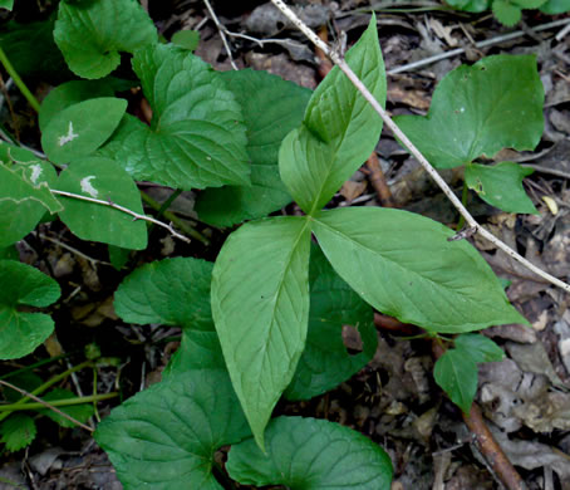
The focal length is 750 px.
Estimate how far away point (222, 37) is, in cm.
54.4
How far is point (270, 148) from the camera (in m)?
0.451
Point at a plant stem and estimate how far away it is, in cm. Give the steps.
Location: (175, 219)
Endpoints: (141, 194), (209, 244)
Apparent size = √((209 - 141)² + (244 - 194)²) = 84 px
Physical size ≈ 5.6 cm
Depth = focal length · physical size / apparent size = 750 · 5.6 / 84 = 50.0 cm
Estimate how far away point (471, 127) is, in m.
0.446
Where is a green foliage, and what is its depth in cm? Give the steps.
Location: (334, 130)
Endpoints: (299, 205), (377, 32)
Apparent size = √((377 - 299)² + (205 - 32)²) = 190 px
Physical size ≈ 9.6 cm
Depth = focal length · physical size / apparent size = 750 · 9.6 / 190 = 37.9 cm
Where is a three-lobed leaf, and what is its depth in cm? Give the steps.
Location: (263, 309)
Endpoints: (258, 442), (268, 219)
Apparent size = √((268 - 258)² + (442 - 219)²) = 223 px
Physical size ≈ 11.0 cm
Depth = focal length · physical size / apparent size = 750 · 11.0 / 223 = 37.0 cm
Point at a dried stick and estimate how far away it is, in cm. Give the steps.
Location: (123, 210)
Endpoints: (52, 189), (188, 239)
Apparent size = √((188 - 52)² + (239 - 189)²) = 145 px
Physical size ≈ 7.8 cm
Depth = focal length · physical size / apparent size = 750 · 7.8 / 145 = 40.3 cm
